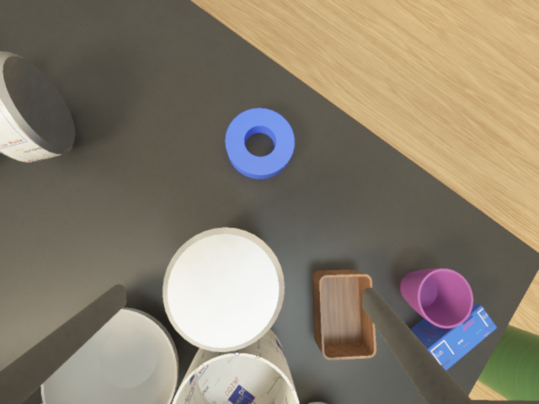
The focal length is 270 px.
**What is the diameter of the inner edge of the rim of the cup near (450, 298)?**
1.8 inches

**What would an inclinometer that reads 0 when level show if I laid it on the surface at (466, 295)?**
83 degrees

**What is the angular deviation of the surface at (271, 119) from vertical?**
90 degrees

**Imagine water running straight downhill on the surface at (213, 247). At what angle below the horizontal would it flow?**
0 degrees

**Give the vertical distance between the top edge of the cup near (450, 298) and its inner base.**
1.4 inches

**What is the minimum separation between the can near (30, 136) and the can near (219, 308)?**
5.9 inches

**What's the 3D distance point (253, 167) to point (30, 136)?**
7.1 inches

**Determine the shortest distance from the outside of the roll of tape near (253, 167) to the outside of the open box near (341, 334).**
4.2 inches

